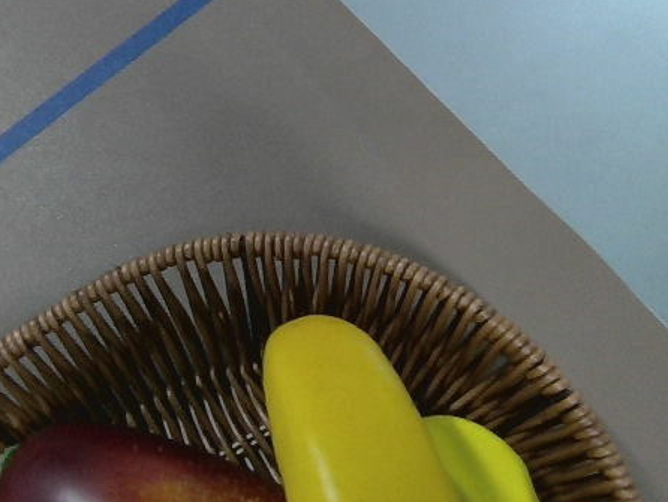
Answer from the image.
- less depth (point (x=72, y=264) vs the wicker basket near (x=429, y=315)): The wicker basket near (x=429, y=315).
